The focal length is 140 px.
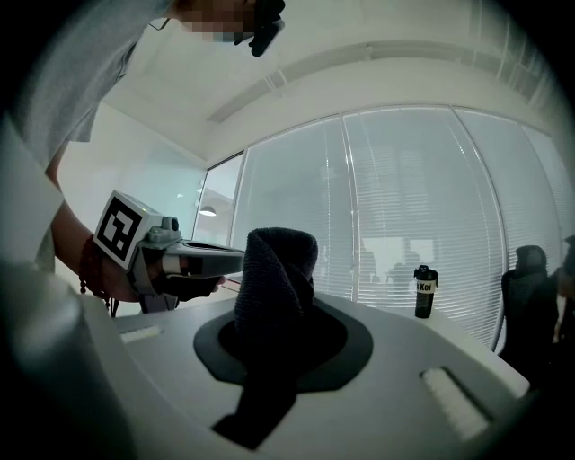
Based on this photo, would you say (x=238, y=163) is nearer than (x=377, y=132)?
No

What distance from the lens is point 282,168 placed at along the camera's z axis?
1.160 m

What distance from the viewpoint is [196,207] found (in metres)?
1.850

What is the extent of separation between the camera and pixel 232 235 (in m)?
1.285

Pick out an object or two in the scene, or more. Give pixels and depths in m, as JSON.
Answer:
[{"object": "cloth", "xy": [275, 297], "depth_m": 0.061}]

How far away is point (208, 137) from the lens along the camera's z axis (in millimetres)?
1947

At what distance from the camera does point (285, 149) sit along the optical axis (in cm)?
119.5

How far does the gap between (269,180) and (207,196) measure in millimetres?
1301

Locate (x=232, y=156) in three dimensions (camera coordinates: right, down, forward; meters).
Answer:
(-0.768, -0.967, 1.685)

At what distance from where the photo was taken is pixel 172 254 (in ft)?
0.375

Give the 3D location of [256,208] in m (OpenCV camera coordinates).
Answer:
(-0.282, -0.159, 1.204)

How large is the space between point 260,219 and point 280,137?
2.913 ft

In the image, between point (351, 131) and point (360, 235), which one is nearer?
point (360, 235)

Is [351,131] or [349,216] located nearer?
[349,216]

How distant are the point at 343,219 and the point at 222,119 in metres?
2.661

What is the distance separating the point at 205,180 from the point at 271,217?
1669 millimetres

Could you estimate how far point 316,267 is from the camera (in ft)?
2.746

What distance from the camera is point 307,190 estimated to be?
0.991m
